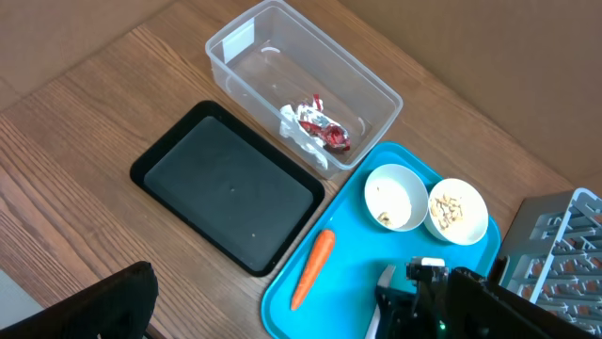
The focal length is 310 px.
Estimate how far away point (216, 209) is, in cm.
50.8
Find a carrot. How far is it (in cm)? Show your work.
Location: (324, 241)
Opposite edges: (291, 309), (330, 231)
Size in the image = sqrt((330 - 291)**2 + (309 - 231)**2) = 87 px
Physical size ~ 13.6 cm
Distance from the camera = focal length * physical size / size in the image = 310 * 13.6 / 87 = 48.5 cm
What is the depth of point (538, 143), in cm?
66.9
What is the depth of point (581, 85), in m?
0.543
